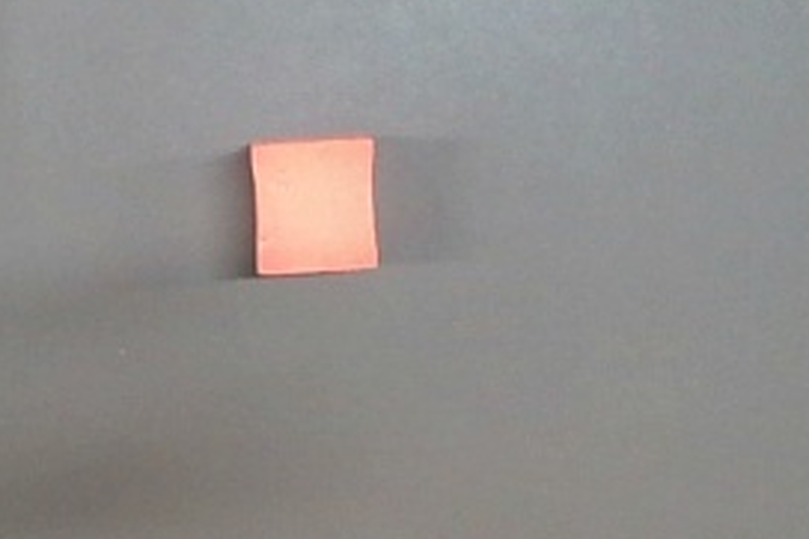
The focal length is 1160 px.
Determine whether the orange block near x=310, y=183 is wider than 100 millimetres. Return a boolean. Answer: false
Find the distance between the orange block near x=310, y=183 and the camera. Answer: approx. 59.1 centimetres
